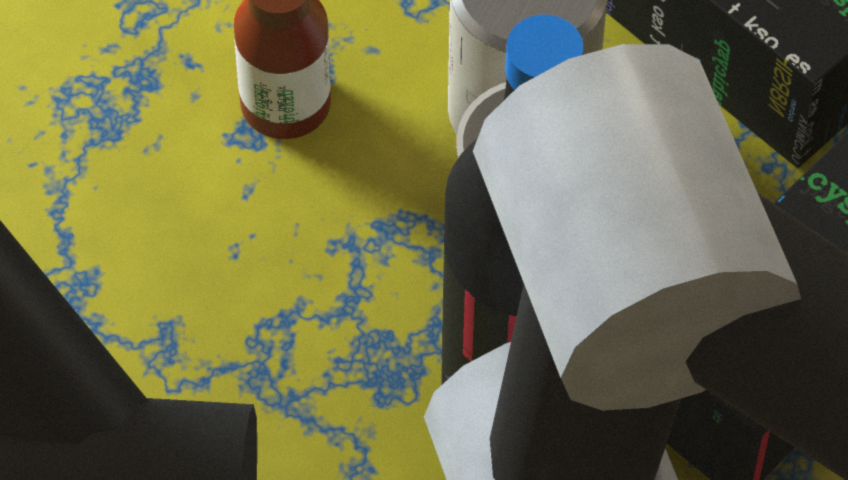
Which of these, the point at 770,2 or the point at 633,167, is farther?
the point at 770,2

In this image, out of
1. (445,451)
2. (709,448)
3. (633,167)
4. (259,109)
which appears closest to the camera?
(633,167)

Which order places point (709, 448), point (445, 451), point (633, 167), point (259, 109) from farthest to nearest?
point (259, 109) > point (709, 448) > point (445, 451) > point (633, 167)

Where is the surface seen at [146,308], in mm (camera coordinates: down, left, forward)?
(33, 133, 1535)

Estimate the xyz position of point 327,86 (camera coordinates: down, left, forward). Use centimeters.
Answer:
(-7.5, 4.7, 157.1)

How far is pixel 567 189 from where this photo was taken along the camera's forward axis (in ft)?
3.509

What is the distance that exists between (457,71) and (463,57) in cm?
2.0

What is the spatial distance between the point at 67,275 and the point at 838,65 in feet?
1.258

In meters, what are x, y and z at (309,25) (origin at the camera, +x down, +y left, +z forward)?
(-0.102, 0.055, 1.522)

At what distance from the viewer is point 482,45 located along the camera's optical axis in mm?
1489

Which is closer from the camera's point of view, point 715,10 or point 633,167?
point 633,167

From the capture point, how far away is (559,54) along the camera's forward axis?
124.9 centimetres

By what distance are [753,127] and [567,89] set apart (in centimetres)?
51.3

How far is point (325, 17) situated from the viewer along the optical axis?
153.5 centimetres

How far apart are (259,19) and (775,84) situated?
0.250 m

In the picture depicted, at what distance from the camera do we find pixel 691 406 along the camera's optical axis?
1451mm

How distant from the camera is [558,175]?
107.3cm

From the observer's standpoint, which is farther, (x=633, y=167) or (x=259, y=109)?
(x=259, y=109)

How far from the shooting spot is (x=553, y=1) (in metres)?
1.493

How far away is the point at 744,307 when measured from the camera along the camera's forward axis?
3.519 ft

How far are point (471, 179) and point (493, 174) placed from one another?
8.82 inches

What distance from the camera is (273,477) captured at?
149.0 cm

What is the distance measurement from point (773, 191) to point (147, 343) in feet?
1.036
